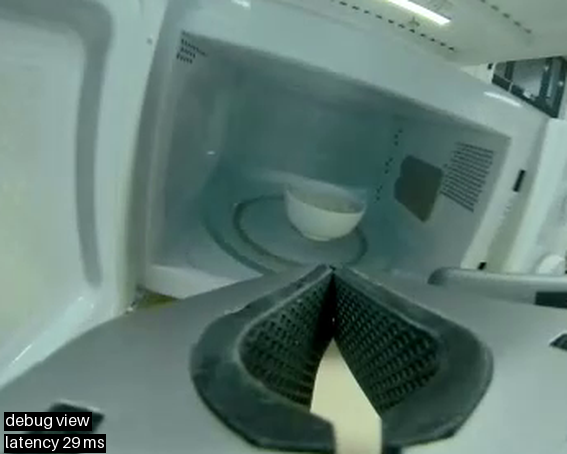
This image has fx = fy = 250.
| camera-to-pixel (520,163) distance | 163 mm |
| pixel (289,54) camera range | 130 mm |
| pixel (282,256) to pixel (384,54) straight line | 209 mm |
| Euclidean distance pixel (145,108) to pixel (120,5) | 65 mm |
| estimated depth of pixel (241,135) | 402 mm |
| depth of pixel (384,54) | 126 mm |
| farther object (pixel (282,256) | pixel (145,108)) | pixel (282,256) |
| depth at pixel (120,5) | 76 mm |
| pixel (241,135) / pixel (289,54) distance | 286 mm |
